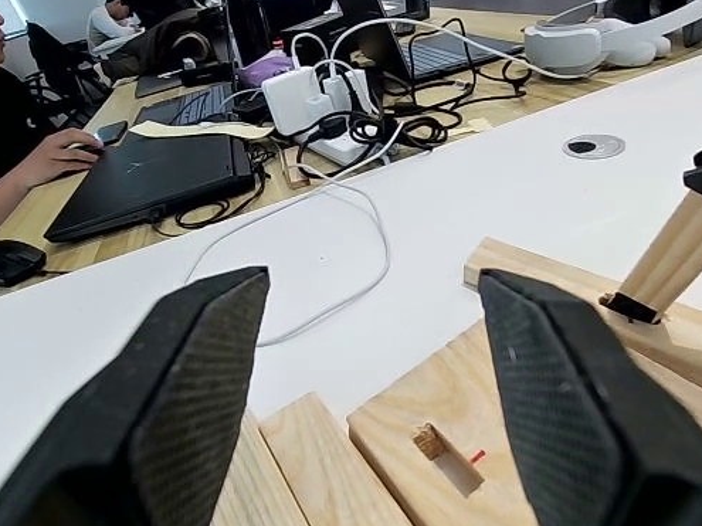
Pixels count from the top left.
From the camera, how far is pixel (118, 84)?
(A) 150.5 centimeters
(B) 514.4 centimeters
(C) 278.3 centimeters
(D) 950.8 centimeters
(A)
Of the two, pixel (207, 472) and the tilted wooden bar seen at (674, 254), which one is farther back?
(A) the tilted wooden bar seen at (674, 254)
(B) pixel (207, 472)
(A)
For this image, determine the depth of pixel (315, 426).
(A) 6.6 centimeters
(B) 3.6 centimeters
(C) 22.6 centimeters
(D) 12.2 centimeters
(C)
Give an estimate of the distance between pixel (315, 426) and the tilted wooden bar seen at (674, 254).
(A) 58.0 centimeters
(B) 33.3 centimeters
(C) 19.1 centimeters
(C)
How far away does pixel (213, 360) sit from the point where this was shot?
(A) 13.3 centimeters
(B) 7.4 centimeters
(B)
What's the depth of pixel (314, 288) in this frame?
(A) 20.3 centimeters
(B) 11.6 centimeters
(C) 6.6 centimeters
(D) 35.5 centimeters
(D)
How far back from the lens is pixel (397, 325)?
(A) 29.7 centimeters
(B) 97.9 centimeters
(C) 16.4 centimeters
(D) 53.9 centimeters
(A)
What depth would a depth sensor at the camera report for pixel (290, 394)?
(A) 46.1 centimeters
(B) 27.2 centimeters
(B)
